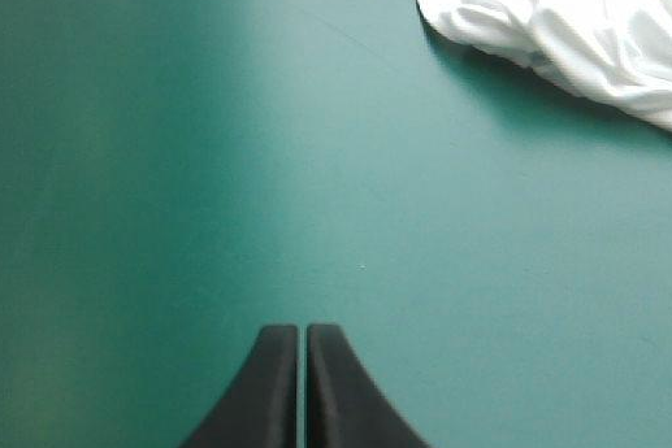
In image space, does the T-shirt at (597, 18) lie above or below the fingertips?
above

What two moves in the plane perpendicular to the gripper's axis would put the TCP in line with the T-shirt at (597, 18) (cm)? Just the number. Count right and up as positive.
19.4, 3.4

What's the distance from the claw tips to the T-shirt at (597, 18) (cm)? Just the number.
38.4

